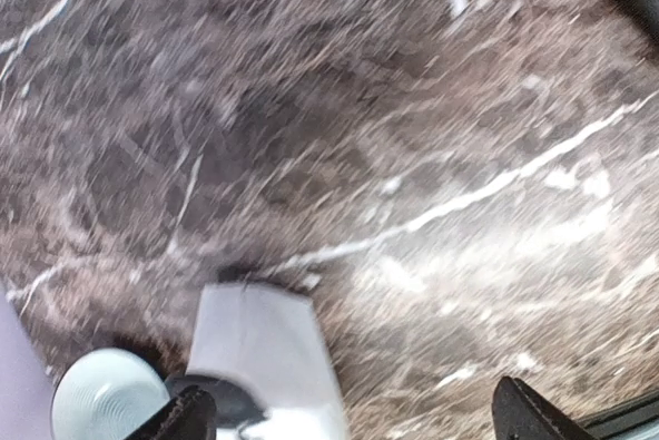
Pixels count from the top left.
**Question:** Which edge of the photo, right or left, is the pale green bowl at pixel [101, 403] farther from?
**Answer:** Right

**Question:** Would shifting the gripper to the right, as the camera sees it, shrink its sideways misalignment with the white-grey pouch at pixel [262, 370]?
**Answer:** No

